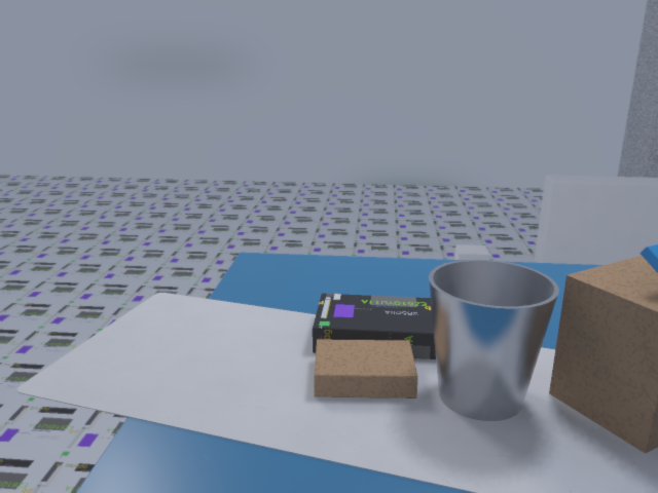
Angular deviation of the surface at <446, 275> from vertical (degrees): 8
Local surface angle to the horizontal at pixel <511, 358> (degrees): 82
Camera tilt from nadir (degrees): 71
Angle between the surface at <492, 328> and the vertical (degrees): 8
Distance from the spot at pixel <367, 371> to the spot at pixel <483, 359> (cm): 9.3
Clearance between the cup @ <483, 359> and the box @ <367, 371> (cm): 1.5
